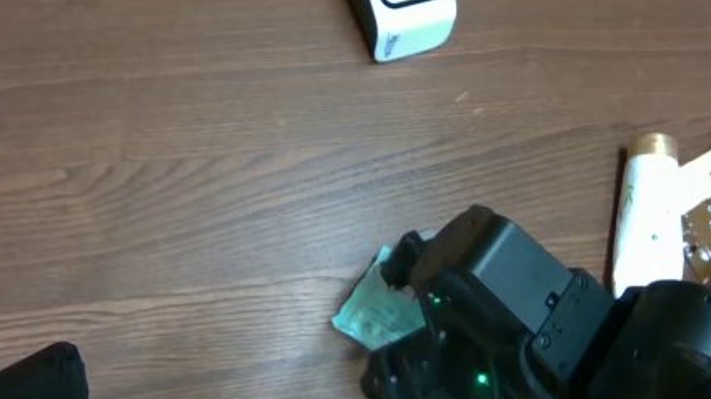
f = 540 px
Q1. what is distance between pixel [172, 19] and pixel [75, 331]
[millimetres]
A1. ~314 mm

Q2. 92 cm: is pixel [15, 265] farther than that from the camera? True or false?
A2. false

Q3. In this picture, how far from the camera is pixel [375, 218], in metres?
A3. ~0.526 m

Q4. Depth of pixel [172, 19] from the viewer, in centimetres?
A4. ~54.9 cm

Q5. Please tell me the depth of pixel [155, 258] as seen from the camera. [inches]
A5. ~19.0 in

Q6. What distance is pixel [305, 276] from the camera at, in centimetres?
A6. ~50.0 cm

